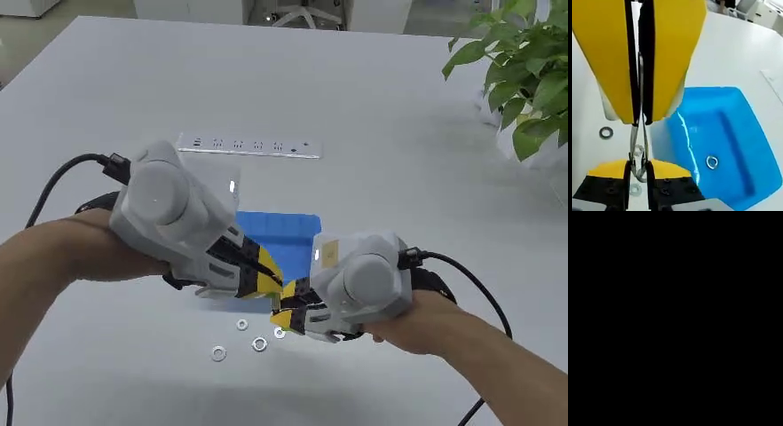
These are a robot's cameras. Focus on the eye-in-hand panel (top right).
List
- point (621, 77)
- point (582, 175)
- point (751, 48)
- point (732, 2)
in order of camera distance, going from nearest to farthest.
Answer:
point (621, 77)
point (582, 175)
point (751, 48)
point (732, 2)

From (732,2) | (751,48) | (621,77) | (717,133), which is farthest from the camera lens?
(732,2)

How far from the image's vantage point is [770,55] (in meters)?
0.55

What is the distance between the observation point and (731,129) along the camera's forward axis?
26.2cm

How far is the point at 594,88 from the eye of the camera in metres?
0.24

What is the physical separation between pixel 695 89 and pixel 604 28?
18.7 centimetres

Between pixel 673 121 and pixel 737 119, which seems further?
pixel 737 119

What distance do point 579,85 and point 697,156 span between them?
0.22m

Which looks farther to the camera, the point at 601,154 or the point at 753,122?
the point at 753,122

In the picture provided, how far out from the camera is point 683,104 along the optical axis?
238 millimetres

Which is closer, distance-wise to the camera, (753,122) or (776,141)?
(753,122)

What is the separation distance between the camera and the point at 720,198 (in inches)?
7.36

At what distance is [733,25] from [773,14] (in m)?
2.62

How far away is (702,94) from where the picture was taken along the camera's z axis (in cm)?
23.6

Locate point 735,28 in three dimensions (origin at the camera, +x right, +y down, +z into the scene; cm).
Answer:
(26.6, -31.6, 62.9)

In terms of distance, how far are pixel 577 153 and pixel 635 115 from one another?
0.542 ft

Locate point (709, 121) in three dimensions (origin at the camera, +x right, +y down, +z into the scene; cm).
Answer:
(5.1, 2.6, 26.3)

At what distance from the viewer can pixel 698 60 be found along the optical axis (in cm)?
37.4

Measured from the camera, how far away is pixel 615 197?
65mm

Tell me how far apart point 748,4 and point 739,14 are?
243 millimetres

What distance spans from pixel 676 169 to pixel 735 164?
16.4cm

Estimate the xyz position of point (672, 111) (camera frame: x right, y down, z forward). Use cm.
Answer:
(-0.2, 0.2, 6.5)

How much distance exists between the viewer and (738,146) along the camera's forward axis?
0.24 m
